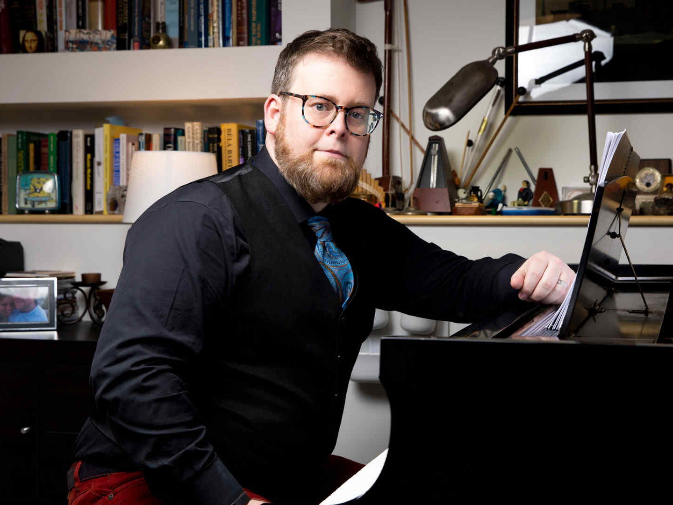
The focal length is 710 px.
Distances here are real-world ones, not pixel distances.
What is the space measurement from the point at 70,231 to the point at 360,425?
1292 mm

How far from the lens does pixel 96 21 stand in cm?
269

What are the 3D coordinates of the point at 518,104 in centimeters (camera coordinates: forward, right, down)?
(254, 66, -54)

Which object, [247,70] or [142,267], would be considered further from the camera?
[247,70]

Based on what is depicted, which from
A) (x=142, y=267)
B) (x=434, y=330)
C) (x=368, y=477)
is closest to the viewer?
(x=368, y=477)

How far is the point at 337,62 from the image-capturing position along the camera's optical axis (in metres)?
1.30

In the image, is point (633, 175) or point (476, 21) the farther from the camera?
point (476, 21)

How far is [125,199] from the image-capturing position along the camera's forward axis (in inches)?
102

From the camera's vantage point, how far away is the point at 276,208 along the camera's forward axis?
1.30 m

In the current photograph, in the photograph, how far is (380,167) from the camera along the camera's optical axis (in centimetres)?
267

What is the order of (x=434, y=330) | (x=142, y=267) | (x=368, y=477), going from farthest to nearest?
(x=434, y=330)
(x=142, y=267)
(x=368, y=477)

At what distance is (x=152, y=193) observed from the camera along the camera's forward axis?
2269 mm

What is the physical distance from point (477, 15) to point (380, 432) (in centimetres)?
155

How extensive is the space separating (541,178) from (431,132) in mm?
457

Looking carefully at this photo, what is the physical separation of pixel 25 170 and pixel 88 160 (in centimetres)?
26

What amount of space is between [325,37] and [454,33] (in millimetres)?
1441

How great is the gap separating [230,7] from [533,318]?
1828mm

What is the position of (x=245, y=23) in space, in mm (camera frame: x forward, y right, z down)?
(2541, -326, -820)

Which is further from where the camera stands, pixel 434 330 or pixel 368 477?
pixel 434 330

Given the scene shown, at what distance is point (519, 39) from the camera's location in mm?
2527

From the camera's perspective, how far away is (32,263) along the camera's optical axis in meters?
2.73

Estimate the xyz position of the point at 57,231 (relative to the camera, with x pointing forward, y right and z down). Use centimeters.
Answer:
(269, -104, -8)

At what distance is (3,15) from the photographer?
2.73 metres
